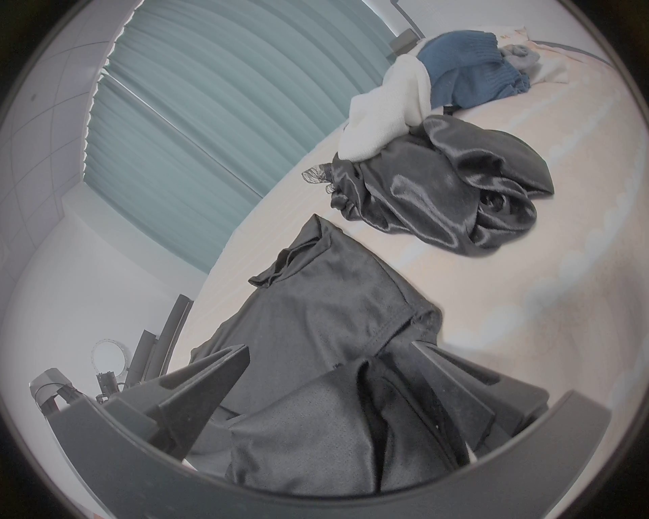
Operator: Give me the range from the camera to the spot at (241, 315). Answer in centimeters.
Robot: 27cm
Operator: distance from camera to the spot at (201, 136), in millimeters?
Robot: 1114mm
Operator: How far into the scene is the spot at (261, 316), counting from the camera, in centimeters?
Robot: 23cm
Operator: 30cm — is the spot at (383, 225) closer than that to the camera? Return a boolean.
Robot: True
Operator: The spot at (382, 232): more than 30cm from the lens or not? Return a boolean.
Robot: False
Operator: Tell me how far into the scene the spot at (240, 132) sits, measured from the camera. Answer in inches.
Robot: 45in
